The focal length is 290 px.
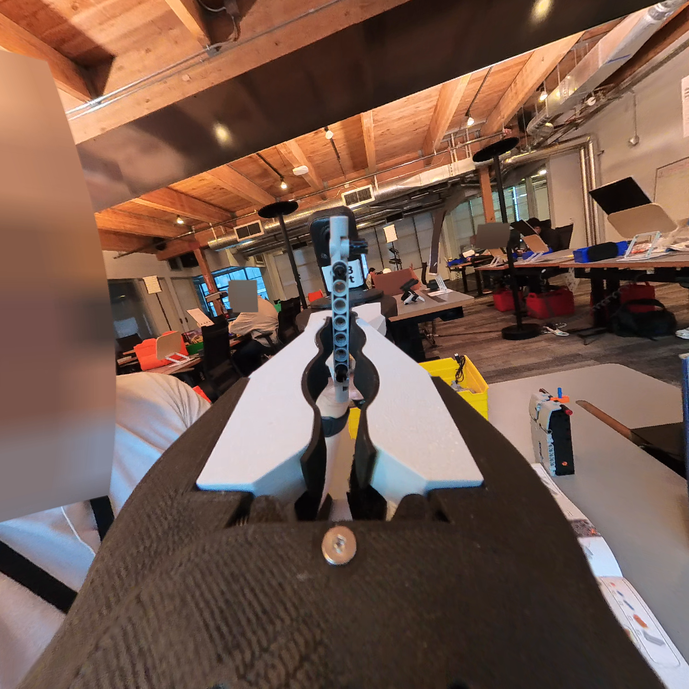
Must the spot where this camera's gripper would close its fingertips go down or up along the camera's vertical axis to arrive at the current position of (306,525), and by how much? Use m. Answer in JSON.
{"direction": "down", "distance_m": 0.046}

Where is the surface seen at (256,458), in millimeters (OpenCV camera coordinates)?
(-21, 27, 69)

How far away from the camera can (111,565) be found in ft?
0.17

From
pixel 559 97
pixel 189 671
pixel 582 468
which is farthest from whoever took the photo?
pixel 559 97

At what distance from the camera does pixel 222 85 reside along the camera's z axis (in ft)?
8.29

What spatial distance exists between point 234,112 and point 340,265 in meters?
3.34

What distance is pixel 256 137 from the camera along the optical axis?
2.62m

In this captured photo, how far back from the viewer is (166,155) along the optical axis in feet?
9.05

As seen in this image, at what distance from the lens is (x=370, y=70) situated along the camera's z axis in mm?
2347

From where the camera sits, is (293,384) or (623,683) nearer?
(623,683)

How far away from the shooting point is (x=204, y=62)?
98.06 inches

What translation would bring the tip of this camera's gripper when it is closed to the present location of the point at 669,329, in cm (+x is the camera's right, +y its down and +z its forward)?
(258.3, -10.2, 214.6)

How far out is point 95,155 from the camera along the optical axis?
2.83 m

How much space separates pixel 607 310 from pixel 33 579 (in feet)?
12.03

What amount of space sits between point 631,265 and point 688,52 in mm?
4924

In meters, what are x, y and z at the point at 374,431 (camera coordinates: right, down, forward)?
(0.008, 0.023, 0.076)

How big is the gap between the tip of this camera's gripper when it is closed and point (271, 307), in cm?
363.2

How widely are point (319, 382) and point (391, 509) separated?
15.03 inches

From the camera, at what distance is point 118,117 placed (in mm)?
2693

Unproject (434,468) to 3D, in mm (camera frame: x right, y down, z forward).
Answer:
(21, 29, 67)

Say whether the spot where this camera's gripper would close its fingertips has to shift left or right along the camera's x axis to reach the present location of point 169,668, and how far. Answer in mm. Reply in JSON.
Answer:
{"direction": "left", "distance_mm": 21}

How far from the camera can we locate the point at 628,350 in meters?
2.25

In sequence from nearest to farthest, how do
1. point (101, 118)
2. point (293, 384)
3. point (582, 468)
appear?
point (293, 384) → point (582, 468) → point (101, 118)

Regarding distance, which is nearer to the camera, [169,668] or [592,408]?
[169,668]

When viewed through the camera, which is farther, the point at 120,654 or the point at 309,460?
the point at 309,460

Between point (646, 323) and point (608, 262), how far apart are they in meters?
0.76

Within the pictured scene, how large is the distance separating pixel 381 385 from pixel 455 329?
4.38 meters
